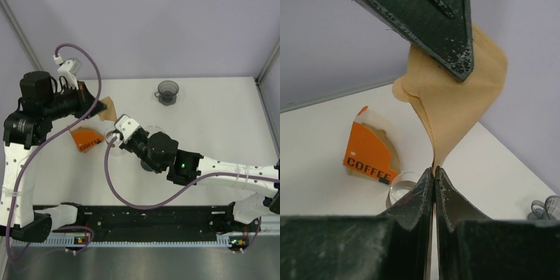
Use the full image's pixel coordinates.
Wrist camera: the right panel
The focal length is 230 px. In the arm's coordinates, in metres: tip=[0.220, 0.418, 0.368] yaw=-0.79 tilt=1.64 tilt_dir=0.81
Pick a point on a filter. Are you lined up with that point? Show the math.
Filter: at (453, 99)
Going straight down, the gripper lands at: (435, 173)
Gap right in the picture ≈ -0.002 m
Gap up in the picture ≈ 0.030 m
Picture right, in the arm's axes = (cos(yaw), sin(yaw)) = (cos(-0.79), sin(-0.79)) = (0.704, -0.710)
Picture up, in the arm's axes = (-sin(yaw), cos(yaw)) = (0.710, 0.704)
Move = gap right * picture right + gap up * picture up = -0.002 * (0.704, -0.710) + 0.030 * (0.710, 0.704) = (0.020, 0.023) m
Goal = tip + move = (0.220, 0.418) + (0.020, 0.023) = (0.240, 0.441) m
Length of the move = sqrt(0.020^2 + 0.023^2) = 0.030 m
Lined up (within 0.02 m)? 0.030 >= 0.02, so no
